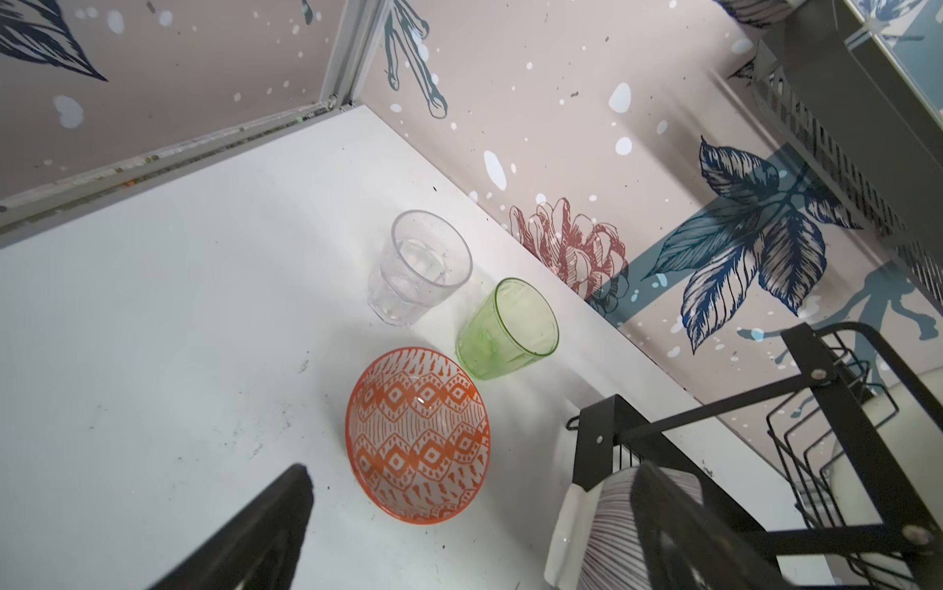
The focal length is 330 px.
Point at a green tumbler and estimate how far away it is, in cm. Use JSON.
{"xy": [509, 335], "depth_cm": 30.1}
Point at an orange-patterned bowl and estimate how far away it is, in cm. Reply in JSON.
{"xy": [417, 431], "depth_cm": 29.1}
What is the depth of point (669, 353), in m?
0.660
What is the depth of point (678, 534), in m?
0.073
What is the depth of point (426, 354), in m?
0.282
